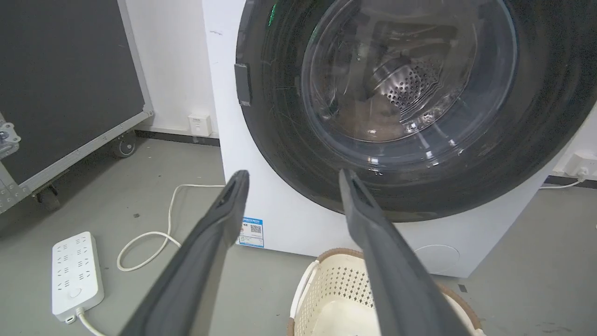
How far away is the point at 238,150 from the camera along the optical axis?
17.73 inches

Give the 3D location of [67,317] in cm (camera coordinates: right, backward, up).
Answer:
(-51.1, -46.8, -34.2)

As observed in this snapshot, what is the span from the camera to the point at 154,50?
0.93 meters

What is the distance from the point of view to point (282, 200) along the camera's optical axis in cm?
50.5

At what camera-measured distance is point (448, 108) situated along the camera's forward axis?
0.38 metres

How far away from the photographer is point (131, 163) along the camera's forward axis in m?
1.00

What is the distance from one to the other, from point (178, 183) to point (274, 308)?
0.61 m

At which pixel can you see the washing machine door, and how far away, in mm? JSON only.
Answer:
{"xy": [280, 140], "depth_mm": 392}

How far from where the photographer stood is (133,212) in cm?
75.1

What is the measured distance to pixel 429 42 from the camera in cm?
32.9

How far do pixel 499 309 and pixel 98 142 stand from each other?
1.34 metres

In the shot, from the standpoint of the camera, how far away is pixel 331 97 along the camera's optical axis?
39.8 cm

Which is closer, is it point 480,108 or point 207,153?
point 480,108

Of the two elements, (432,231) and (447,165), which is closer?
(447,165)

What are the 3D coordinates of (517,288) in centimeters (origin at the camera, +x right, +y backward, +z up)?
(57.8, -56.8, -33.1)

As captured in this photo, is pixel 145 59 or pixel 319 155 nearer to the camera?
pixel 319 155

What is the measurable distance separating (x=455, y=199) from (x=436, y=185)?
4.1 centimetres

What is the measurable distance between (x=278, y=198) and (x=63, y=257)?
0.61m
